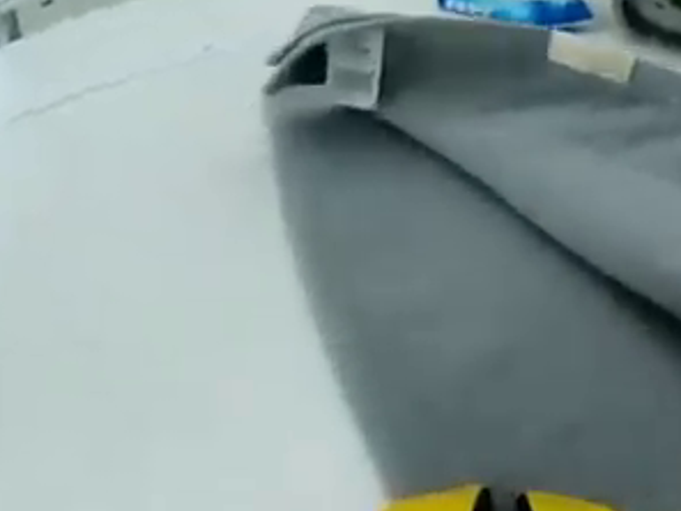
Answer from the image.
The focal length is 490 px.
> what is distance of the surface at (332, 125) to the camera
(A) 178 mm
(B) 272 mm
(B)
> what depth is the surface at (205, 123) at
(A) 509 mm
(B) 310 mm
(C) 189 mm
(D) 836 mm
(B)
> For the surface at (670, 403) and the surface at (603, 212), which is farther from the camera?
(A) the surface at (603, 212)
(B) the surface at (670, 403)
(A)
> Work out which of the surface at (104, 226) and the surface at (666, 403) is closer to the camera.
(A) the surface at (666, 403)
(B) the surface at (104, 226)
(A)
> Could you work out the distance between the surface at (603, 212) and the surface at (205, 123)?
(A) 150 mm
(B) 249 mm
(B)
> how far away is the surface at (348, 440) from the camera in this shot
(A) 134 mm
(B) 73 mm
(A)
